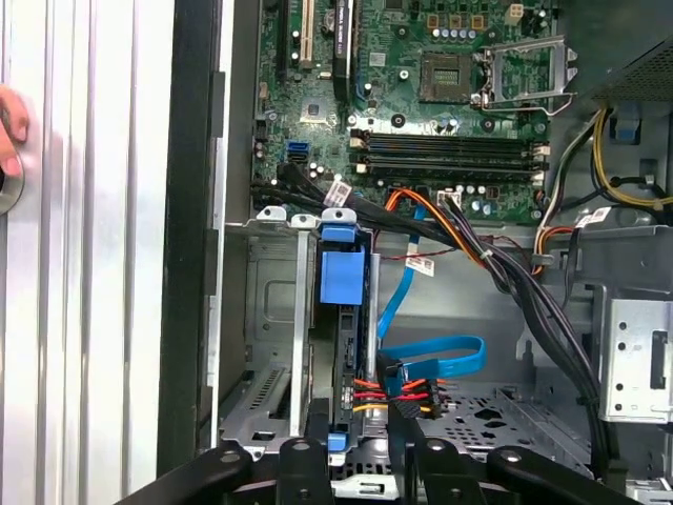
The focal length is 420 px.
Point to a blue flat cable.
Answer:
[447, 367]

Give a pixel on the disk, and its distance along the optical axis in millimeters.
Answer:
[351,347], 216 millimeters

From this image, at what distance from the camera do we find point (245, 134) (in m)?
0.319

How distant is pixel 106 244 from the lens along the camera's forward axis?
376 mm

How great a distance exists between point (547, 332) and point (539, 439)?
0.252 feet

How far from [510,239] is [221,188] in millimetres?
250

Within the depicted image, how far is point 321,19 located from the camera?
34.3 centimetres

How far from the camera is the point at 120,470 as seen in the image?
37.6cm

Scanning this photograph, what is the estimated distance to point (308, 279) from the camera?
0.716 ft

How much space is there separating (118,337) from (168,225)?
233 mm

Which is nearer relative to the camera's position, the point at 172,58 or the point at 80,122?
the point at 172,58

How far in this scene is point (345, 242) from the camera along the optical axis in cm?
21.0

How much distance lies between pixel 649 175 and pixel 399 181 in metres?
0.213

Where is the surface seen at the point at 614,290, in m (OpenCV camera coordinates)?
(0.170, 0.020, 0.250)

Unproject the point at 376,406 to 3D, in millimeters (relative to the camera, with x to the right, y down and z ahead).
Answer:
(22, 75, 210)

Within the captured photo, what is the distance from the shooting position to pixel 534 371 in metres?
0.360

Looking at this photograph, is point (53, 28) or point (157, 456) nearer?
point (157, 456)

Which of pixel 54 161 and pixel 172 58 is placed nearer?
pixel 172 58

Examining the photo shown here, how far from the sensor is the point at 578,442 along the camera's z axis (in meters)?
0.272
